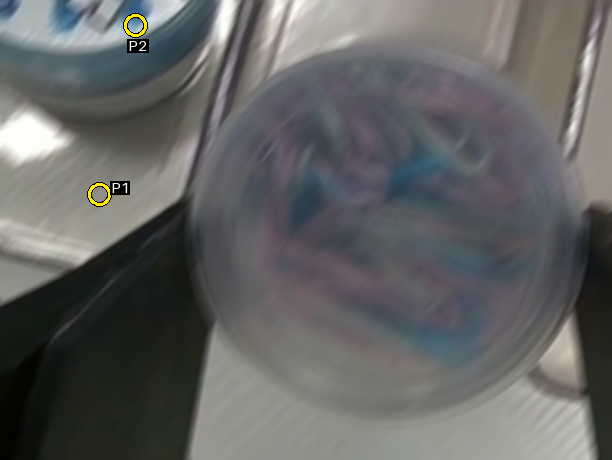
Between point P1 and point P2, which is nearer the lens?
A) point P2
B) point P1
A
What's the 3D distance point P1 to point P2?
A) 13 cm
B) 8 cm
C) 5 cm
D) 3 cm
B
